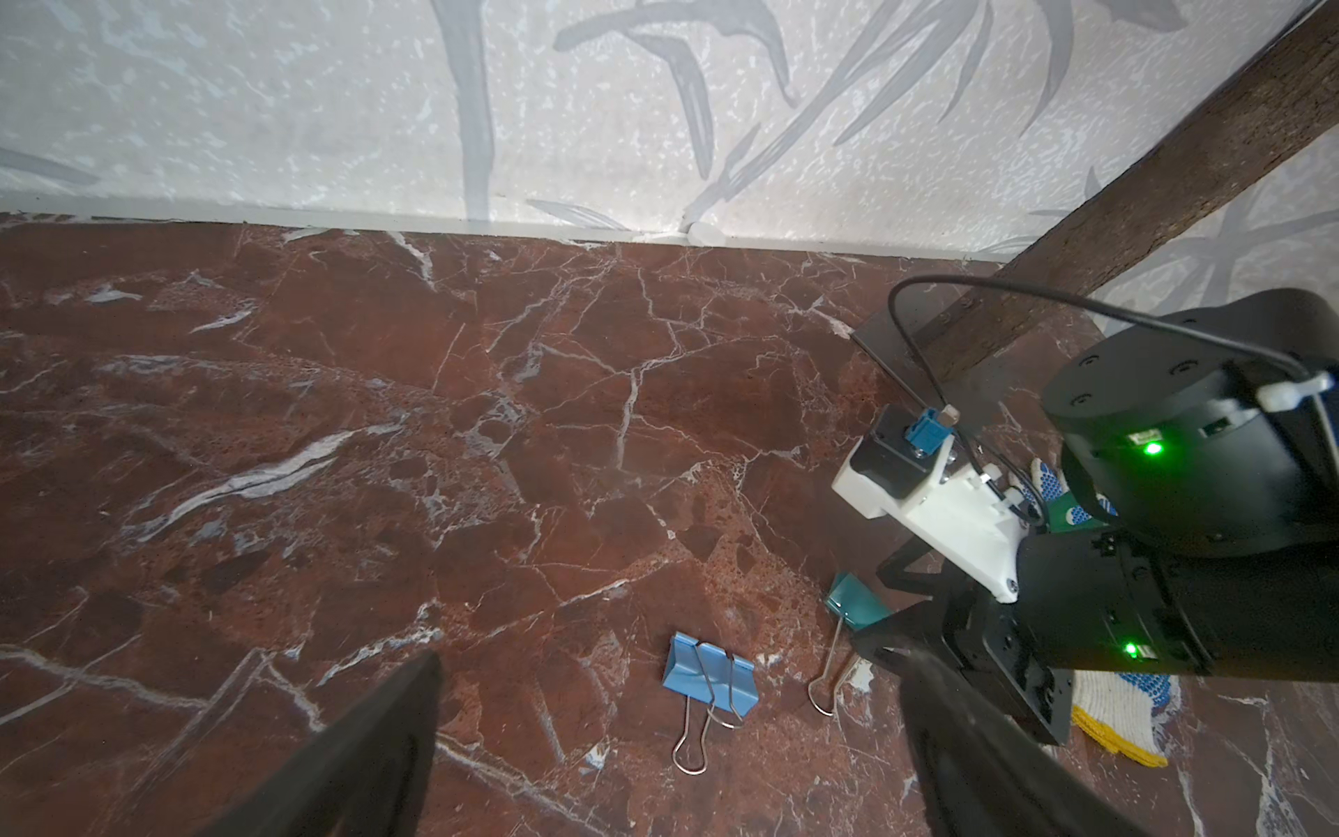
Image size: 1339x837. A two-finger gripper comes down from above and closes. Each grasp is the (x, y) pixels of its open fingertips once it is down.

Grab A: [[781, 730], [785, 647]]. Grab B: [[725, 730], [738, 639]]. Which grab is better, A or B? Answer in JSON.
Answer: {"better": "B", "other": "misses"}

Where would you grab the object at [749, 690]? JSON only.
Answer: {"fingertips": [[638, 642], [777, 704]]}

